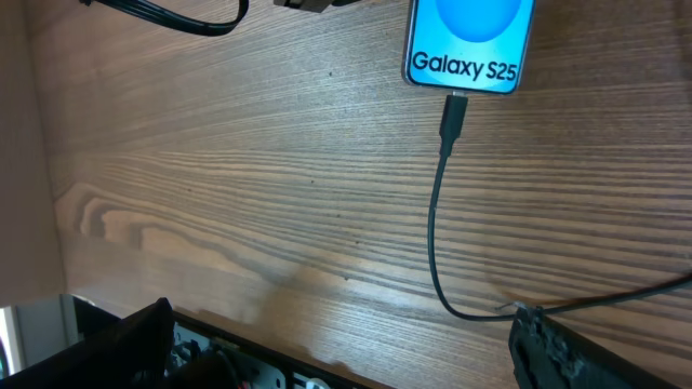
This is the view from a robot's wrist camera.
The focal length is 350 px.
Q1. What is the distance between the point at 558,66 and the point at 31,331, measured point to point, in centimetres? No need to be exact. Use a full sentence.
A1. The direct distance between the point at 558,66 and the point at 31,331 works out to 228 cm.

Q2. Camera-to-point at 589,117 range, in centimetres? No need to be exact. Use a full sentence.
A2. The distance from the camera to the point at 589,117 is 22 cm.

Q3. The point at 402,141 — depth, in centimetres? No need to be exact. Use a full sentence.
A3. The point at 402,141 lies at roughly 29 cm from the camera.

Q4. Give the depth of the point at 180,224 relative to the camera. In centimetres, please. No need to be exact. Use a full sentence.
A4. Along the camera's viewing axis, the point at 180,224 is 47 cm out.

